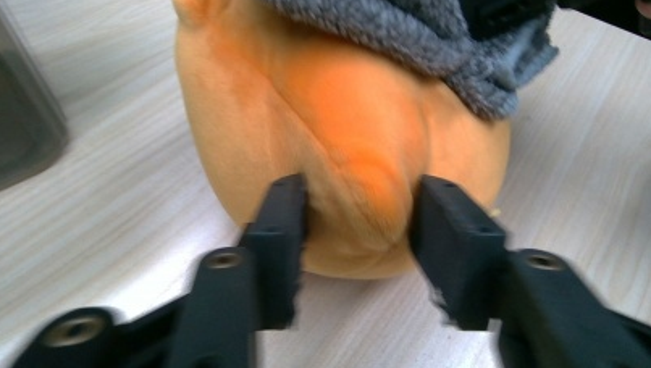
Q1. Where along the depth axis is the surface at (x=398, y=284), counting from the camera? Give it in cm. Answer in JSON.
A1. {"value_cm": 16.7}

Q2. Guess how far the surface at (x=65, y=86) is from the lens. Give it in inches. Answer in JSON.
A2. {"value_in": 8.9}

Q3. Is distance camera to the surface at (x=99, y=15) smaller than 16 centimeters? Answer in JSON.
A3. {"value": false}

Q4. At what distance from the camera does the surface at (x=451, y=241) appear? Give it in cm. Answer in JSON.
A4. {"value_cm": 7.9}

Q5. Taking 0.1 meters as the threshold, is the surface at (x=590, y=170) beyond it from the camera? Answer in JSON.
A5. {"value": true}

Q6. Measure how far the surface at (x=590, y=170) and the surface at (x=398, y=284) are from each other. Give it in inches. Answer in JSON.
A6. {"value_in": 6.3}

